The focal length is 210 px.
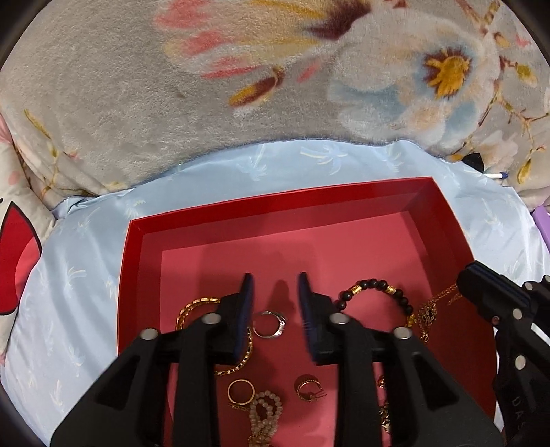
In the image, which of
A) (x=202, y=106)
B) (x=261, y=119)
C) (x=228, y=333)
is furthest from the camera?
(x=261, y=119)

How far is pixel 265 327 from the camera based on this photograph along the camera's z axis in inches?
5.34

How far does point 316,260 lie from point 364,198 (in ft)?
0.20

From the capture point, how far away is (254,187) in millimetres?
212

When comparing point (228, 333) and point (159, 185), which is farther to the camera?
point (159, 185)

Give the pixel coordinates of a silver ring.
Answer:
(270,324)

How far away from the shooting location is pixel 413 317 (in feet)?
0.41

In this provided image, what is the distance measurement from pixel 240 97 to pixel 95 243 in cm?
22.7

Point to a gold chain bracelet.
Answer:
[191, 306]

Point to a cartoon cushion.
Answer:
[14,261]

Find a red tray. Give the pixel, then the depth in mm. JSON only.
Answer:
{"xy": [282, 203], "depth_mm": 142}

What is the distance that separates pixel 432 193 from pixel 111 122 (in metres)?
0.32

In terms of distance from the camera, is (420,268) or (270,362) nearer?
(270,362)

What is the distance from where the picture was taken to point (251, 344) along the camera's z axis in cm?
12.8

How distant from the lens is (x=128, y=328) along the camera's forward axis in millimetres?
97

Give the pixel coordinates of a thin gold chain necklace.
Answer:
[434, 309]

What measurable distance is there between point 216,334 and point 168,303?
3.82 inches

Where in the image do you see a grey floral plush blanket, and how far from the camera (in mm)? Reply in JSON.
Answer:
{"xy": [241, 86], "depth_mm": 159}

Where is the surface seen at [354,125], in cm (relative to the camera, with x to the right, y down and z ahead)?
(8.7, -10.7, 20.3)

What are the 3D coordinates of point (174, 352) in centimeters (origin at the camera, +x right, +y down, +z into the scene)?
(-3.9, 5.0, 6.3)

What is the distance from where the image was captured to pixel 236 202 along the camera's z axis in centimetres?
13.4

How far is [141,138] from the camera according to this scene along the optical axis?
0.627ft

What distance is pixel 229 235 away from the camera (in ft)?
0.54
